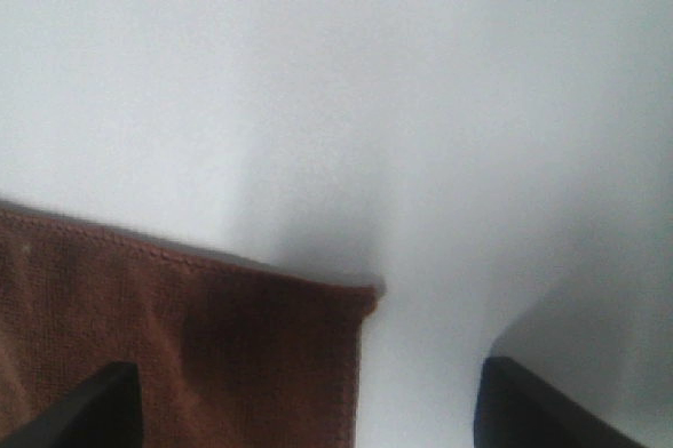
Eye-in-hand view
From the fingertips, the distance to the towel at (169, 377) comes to 3.9 cm.
